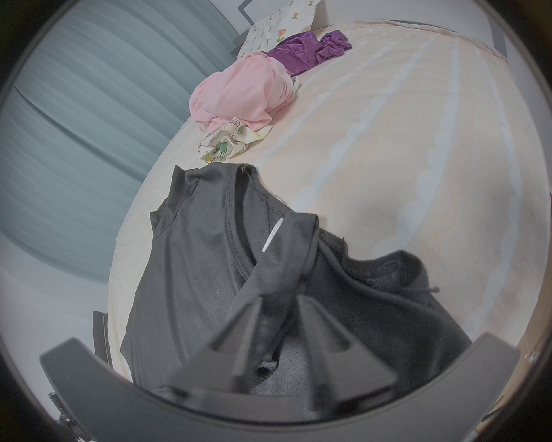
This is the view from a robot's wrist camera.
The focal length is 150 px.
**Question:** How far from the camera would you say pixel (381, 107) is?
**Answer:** Roughly 4.4 inches from the viewpoint.

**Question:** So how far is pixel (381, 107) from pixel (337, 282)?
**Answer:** About 7.0 inches.

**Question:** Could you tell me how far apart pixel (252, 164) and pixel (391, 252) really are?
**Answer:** About 6.6 inches.

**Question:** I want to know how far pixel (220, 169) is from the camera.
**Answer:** Roughly 6.5 inches from the viewpoint.

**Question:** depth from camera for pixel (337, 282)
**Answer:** I'd estimate 3.4 inches.

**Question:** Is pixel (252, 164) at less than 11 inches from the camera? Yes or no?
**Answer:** yes

